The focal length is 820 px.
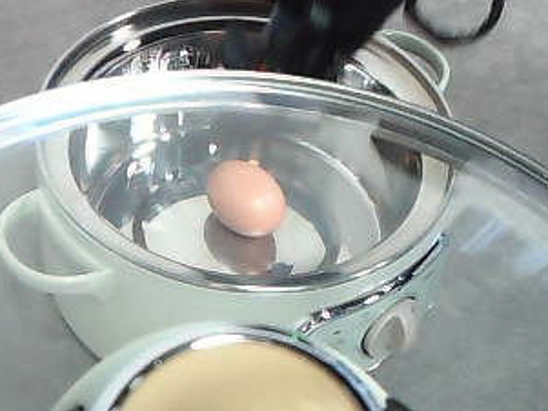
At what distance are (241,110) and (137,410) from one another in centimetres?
13.0

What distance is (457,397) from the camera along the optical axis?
519mm

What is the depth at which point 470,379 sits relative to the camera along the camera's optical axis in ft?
1.737

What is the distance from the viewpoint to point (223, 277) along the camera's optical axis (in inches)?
16.06

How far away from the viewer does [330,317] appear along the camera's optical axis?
1.328ft

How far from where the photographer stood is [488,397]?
1.710 ft

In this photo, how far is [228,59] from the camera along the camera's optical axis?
0.536 m

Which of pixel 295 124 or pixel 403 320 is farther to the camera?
pixel 403 320

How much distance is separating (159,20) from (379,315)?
236 millimetres

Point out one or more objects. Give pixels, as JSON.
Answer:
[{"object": "egg", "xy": [244, 199]}]

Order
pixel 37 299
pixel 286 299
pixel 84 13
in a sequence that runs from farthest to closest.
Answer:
pixel 84 13 > pixel 37 299 > pixel 286 299

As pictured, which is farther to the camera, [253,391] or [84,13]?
[84,13]

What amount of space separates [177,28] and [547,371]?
32.4cm

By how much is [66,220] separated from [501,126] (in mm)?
414

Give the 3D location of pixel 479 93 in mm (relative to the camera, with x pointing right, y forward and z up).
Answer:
(175, 724, 95)

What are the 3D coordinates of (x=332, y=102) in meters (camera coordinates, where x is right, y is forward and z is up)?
(0.015, 0.222, 0.027)

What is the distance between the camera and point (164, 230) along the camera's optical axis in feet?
1.338

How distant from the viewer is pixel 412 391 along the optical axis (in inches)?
20.39
